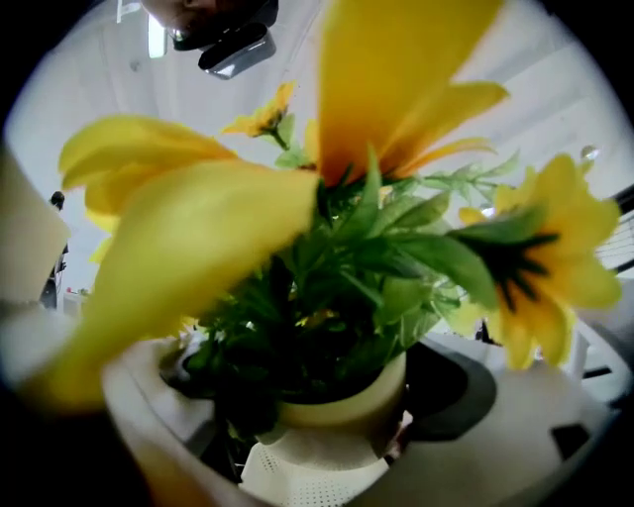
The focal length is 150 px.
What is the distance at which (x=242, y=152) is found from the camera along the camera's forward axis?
1.677m
